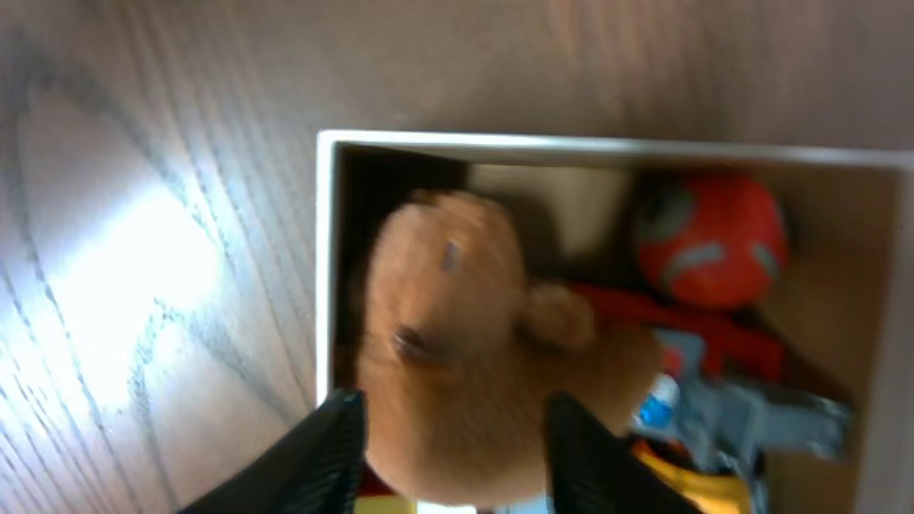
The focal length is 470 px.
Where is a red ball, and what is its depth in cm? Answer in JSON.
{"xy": [709, 229], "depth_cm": 17.4}
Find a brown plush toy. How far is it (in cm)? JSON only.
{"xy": [483, 340], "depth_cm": 12.9}
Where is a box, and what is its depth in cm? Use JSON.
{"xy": [836, 307], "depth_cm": 16.5}
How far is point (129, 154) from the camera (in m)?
0.20
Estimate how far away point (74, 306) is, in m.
0.20
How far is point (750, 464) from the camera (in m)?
0.16
